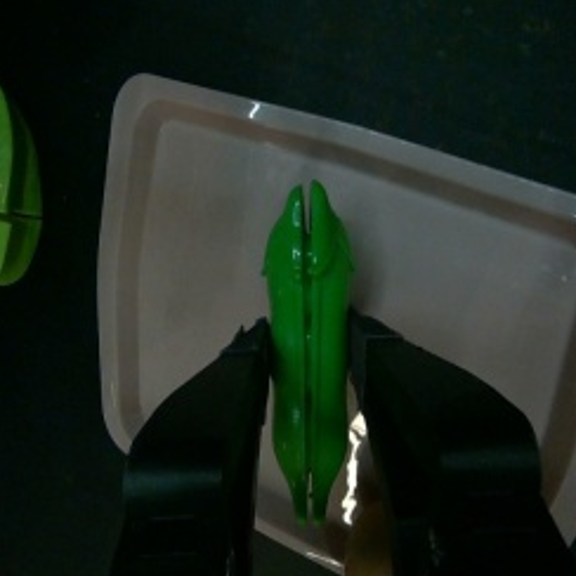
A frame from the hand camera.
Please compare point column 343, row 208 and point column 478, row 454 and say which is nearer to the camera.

point column 478, row 454

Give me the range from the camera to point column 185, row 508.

roughly 7.0cm

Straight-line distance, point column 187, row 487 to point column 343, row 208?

roughly 10.6cm

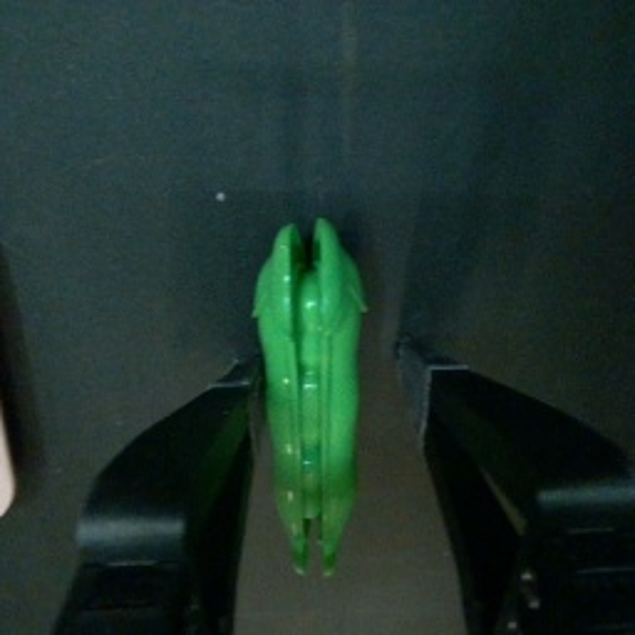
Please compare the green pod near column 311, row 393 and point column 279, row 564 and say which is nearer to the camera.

the green pod near column 311, row 393

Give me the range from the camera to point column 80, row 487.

roughly 16.4cm

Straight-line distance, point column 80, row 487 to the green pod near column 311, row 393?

roughly 11.7cm

